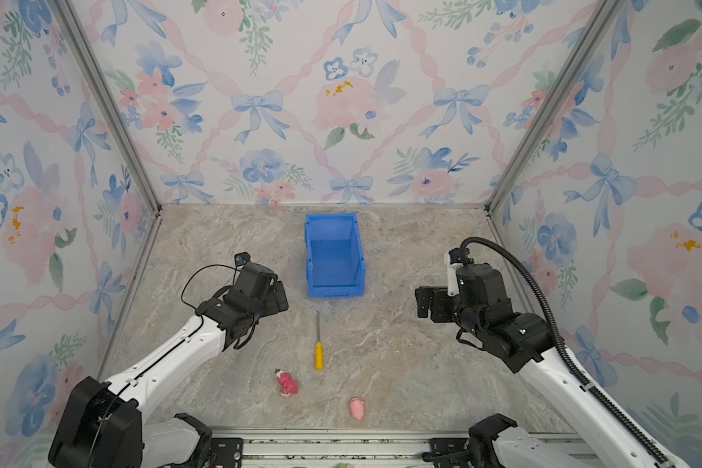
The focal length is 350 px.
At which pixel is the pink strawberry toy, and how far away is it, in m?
(287, 386), 0.818 m
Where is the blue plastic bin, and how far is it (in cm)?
(326, 240), 112.7 cm
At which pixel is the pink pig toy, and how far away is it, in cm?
(357, 406), 80.8 cm
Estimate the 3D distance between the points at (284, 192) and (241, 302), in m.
0.639
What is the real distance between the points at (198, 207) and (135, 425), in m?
0.901
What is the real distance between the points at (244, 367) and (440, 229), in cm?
75.3
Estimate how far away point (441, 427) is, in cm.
79.9
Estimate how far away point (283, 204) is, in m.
1.249
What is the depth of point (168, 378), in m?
0.477
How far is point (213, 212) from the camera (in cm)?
121.1
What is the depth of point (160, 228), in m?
1.174
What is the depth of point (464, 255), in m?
0.645
